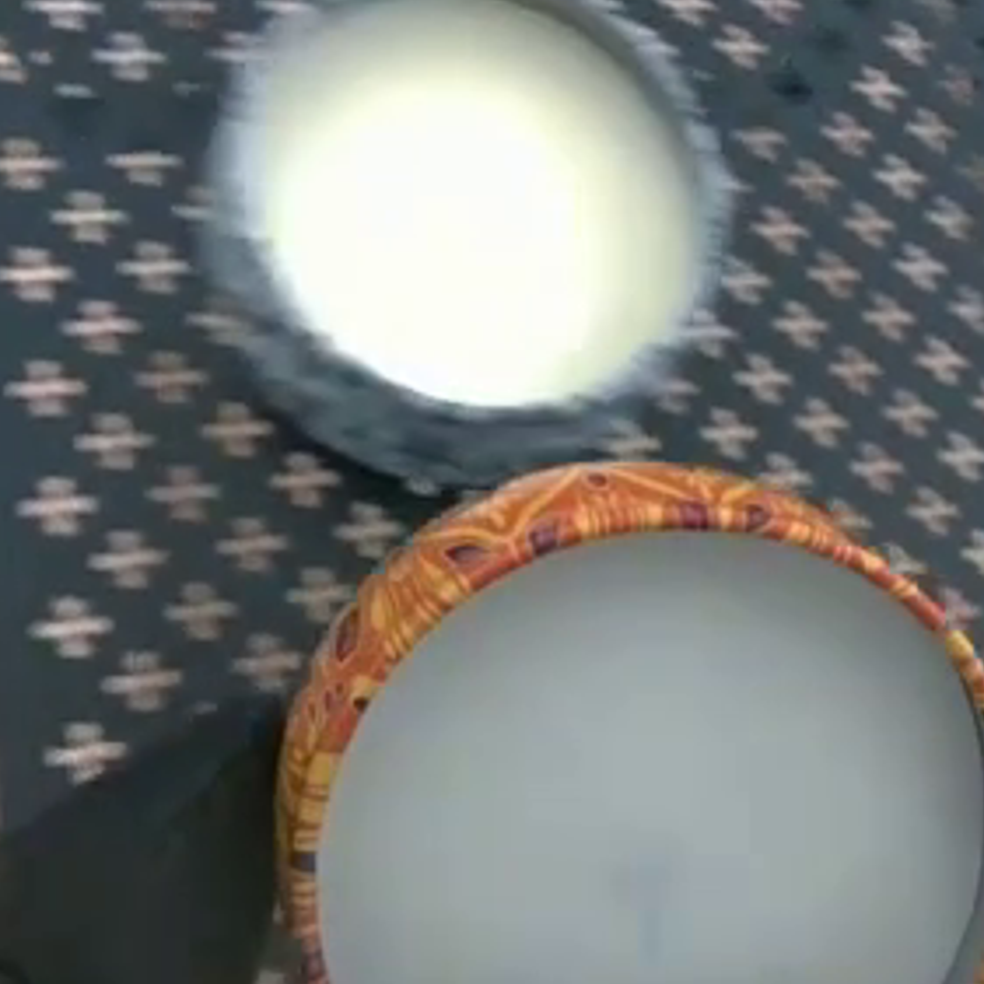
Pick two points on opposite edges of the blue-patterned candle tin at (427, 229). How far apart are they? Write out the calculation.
Real span ≈ 6.0 cm
Opposite edges: (254, 316), (690, 98)
Span in the image = sqrt((690 - 254)^2 + (316 - 98)^2) = 487 px
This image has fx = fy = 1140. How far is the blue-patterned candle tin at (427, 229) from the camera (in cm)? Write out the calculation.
Distance = focal length * real span / span in the image = 1140 * 6.0 / 487 = 14.0 cm
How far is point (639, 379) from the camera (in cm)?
13.3
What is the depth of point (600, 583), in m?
0.09
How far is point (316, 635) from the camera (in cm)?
15.4
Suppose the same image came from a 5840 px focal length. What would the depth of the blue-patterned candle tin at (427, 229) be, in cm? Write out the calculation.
Distance = focal length * real span / span in the image = 5840 * 6.0 / 487 = 72.0 cm
